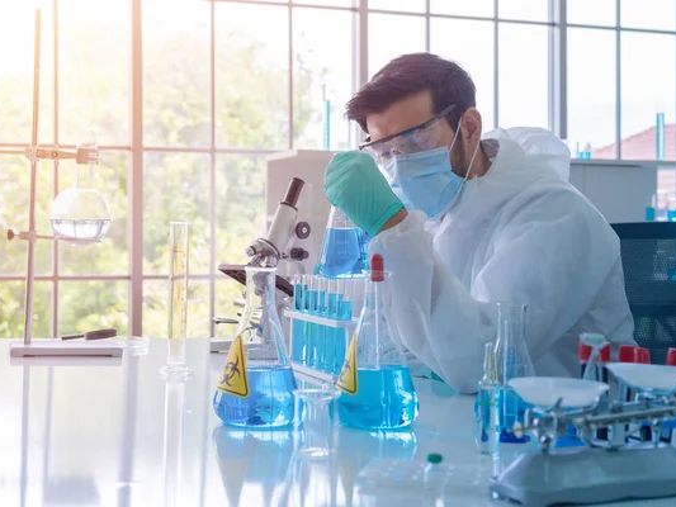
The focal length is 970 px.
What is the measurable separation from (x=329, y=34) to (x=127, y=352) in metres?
4.33

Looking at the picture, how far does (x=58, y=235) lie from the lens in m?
2.03

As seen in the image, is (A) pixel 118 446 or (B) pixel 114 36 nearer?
(A) pixel 118 446

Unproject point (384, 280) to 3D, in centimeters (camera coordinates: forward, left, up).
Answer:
(119, -6, -3)

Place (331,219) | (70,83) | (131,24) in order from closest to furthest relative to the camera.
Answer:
(331,219)
(131,24)
(70,83)

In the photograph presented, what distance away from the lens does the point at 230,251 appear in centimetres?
735

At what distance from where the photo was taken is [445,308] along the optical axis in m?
1.55

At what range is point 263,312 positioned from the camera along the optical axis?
122cm

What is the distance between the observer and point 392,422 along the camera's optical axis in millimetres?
1198

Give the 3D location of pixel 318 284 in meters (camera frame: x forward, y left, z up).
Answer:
(1.38, 0.03, -0.04)

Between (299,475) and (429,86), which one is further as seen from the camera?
(429,86)

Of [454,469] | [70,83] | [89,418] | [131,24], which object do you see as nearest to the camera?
[454,469]

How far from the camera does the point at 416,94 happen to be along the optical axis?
1.83 metres

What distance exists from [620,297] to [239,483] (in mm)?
1072

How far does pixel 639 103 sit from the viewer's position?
586 cm

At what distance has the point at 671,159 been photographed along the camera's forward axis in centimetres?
599

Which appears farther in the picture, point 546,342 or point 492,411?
point 546,342

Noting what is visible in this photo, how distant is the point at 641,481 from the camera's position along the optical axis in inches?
34.3

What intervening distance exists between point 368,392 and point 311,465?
195 millimetres

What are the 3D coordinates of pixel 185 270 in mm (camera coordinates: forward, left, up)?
(1749, 273, -31)

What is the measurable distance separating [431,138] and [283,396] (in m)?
0.84

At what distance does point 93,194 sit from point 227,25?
6.05 m

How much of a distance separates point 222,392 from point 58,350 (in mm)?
920
